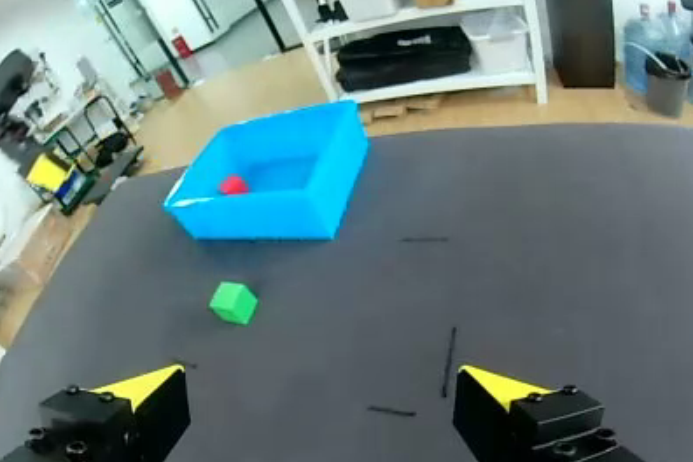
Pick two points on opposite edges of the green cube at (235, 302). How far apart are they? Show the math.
Physical size ≈ 4.6 cm
Edges: (213, 292), (254, 312)
Size in pixels = √((254 − 213)² + (312 − 292)²) = 46 px
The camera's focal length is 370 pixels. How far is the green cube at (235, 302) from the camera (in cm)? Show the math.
Distance from the camera = focal length × physical size / size in pixels = 370 × 4.6 / 46 = 37.0 cm
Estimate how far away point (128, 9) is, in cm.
327.3
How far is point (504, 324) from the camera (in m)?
0.260
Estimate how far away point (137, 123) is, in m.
3.904
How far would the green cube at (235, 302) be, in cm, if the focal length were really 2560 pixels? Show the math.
Distance from the camera = focal length × physical size / size in pixels = 2560 × 4.6 / 46 = 256.0 cm
